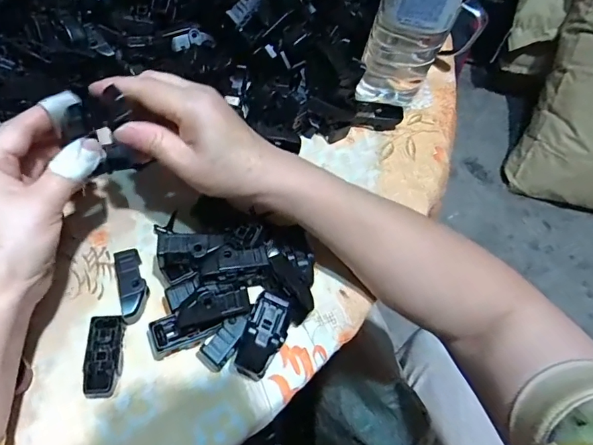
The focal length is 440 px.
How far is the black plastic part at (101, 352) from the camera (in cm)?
29.6
